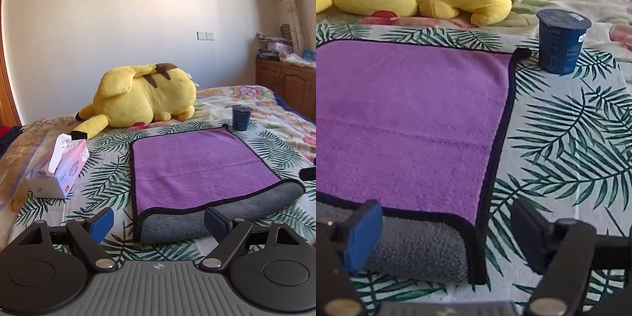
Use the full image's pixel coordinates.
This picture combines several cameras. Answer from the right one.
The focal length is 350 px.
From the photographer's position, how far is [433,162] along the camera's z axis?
27.8cm

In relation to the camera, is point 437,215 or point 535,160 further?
point 535,160

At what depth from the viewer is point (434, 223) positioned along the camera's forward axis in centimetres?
21.5

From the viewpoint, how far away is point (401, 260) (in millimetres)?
194

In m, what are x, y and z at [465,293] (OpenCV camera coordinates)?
(-0.004, 0.082, 0.200)

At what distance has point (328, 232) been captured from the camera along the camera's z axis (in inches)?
3.45

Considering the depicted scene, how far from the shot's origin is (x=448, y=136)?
0.30m

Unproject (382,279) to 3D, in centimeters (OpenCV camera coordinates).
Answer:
(-5.5, 7.6, 20.3)

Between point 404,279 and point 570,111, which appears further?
point 570,111

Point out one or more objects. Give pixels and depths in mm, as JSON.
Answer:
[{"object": "palm-leaf printed cloth", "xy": [578, 126], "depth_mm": 330}]

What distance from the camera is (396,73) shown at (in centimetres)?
38.3

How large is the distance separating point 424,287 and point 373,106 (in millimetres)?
196

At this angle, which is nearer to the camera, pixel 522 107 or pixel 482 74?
pixel 522 107

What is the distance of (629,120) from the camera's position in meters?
0.34

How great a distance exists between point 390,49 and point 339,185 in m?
0.24

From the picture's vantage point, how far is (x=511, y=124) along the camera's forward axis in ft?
1.07

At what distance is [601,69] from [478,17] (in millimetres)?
255

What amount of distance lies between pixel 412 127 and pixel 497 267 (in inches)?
6.01
